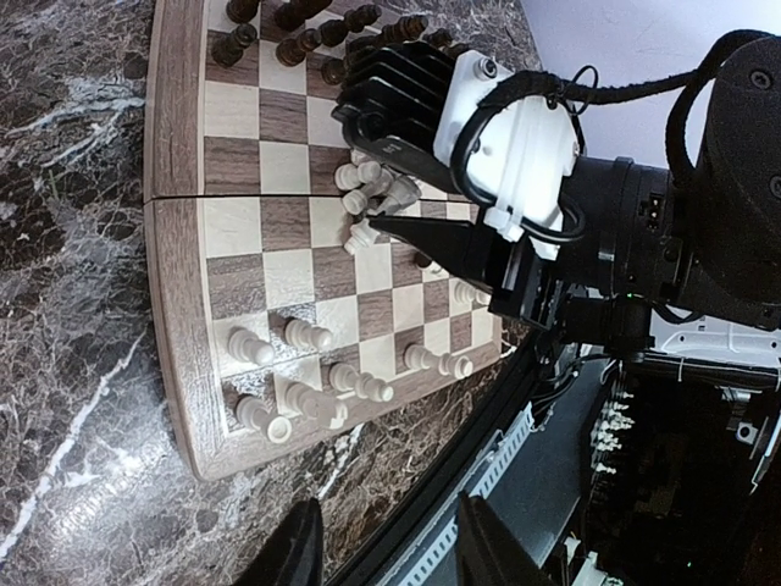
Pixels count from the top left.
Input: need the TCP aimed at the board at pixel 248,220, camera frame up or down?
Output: up
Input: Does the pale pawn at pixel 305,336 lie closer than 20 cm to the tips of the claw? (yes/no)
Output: Yes.
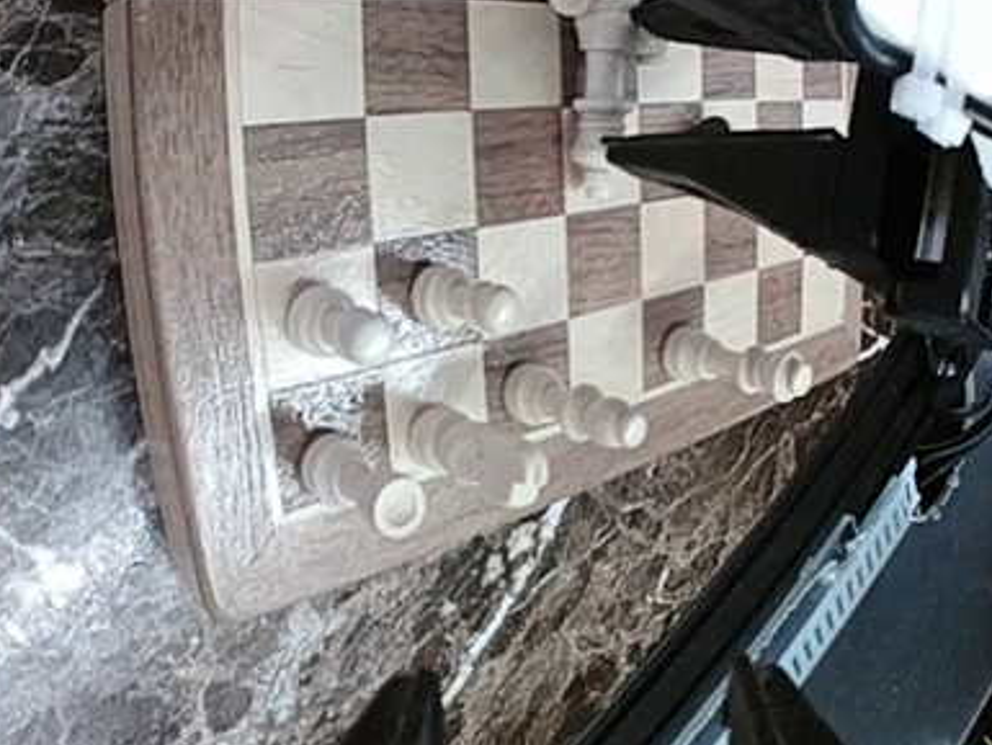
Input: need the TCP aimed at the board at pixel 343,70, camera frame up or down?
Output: up
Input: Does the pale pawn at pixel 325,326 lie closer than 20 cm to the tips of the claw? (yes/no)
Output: Yes.
